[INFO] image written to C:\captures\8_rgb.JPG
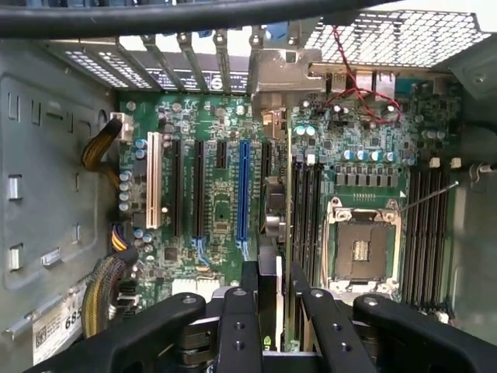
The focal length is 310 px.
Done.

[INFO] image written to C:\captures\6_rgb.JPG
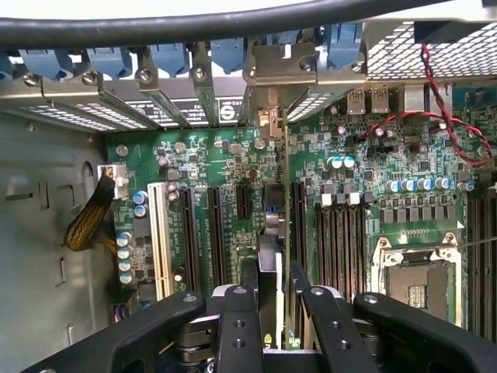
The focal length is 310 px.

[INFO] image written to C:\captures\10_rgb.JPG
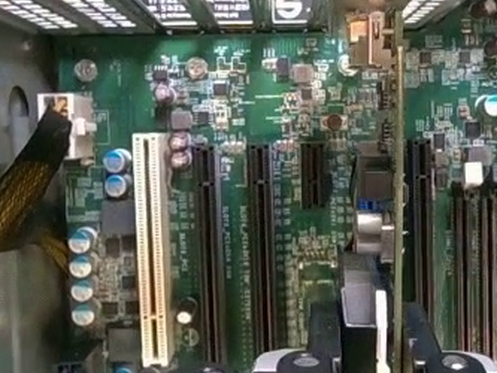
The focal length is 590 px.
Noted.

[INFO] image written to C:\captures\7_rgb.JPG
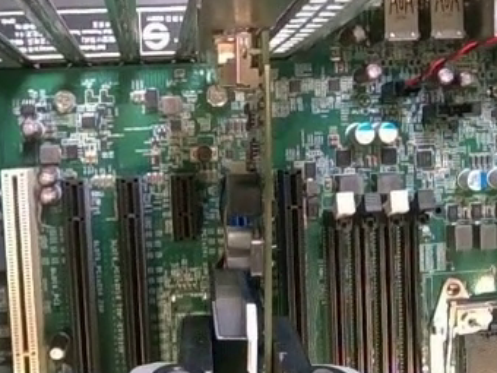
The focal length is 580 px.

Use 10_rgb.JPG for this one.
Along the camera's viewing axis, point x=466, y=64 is 223 mm out.
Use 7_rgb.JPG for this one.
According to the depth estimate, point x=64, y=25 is 155 mm from the camera.
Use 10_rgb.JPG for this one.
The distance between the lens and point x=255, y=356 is 232 mm.
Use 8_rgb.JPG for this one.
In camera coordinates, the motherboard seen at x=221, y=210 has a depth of 288 mm.
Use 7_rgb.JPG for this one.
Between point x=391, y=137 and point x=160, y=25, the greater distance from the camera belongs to point x=391, y=137.
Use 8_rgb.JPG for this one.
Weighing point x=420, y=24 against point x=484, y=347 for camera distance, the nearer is point x=484, y=347.
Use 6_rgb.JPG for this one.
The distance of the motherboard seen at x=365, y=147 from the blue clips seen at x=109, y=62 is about 189 mm.
